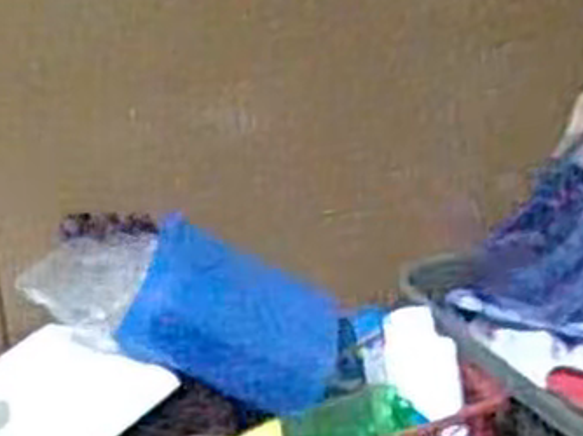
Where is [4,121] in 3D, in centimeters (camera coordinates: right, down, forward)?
(-25.1, -8.5, 113.5)

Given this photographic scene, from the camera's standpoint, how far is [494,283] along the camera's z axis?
125.3 centimetres

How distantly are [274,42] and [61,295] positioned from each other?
0.373 metres

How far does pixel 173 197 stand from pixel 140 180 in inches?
1.55

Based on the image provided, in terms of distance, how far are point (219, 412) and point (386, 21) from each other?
463 millimetres

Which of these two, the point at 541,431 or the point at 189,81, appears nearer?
the point at 541,431

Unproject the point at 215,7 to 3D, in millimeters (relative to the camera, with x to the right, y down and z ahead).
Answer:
(-72, -200, 1245)

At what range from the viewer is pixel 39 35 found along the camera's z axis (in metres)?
1.141

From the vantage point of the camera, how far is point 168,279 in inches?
42.81

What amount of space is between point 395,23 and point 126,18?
28.7 cm

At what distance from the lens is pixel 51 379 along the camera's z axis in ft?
3.501

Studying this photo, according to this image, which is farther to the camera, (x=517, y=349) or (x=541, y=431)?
(x=517, y=349)

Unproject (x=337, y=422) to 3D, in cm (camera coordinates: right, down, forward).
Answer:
(3.8, 17.0, 108.8)

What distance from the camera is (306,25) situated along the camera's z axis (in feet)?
4.244

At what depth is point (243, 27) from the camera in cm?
126.4

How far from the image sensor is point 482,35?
1.353m

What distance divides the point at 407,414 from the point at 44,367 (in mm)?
302

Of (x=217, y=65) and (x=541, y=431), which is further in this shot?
(x=217, y=65)

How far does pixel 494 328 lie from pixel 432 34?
31.8 centimetres

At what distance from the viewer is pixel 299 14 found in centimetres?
128.6

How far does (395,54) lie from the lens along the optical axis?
1.342 m
